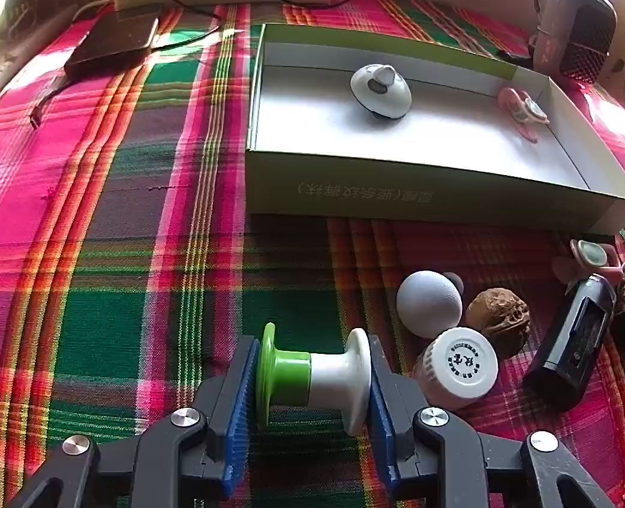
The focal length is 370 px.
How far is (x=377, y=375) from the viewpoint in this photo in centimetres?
9.5

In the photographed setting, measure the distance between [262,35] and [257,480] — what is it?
0.774ft

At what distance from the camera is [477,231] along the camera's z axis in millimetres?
173

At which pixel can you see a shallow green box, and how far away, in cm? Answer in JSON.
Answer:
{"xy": [427, 200], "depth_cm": 15.7}

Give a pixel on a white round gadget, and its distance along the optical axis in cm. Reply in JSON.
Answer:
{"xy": [381, 92], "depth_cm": 20.5}

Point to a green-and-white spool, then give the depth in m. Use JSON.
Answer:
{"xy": [308, 376], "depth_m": 0.100}

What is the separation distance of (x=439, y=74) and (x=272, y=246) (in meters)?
0.200

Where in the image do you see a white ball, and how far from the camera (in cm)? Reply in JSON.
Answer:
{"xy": [429, 304], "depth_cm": 12.3}

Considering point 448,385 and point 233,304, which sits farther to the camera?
point 233,304

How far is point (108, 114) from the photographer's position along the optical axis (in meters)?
0.199

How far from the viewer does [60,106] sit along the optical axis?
0.202 metres

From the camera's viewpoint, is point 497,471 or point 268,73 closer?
point 497,471

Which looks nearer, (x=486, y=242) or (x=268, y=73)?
(x=486, y=242)

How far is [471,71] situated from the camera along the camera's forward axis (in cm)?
24.4

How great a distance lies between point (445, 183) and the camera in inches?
5.86

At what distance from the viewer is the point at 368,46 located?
23.0cm

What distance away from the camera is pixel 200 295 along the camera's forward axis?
13.7cm

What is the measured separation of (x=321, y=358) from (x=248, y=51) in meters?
0.248

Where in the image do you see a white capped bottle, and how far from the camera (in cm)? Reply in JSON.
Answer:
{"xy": [463, 364], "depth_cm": 11.2}

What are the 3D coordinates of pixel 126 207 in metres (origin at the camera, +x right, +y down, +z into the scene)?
(-0.088, -0.022, 0.158)

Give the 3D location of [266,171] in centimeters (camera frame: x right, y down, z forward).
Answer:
(-1.8, -3.2, 13.9)

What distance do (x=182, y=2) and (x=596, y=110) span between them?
498 mm
